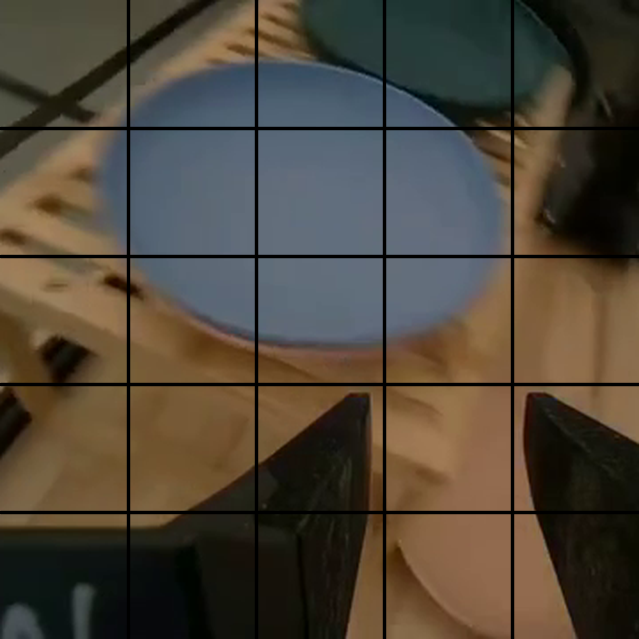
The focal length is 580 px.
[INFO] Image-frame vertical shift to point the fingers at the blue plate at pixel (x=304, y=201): Up.
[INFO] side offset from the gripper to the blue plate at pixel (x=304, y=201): 6 centimeters left.
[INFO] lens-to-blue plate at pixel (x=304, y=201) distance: 30 centimeters.
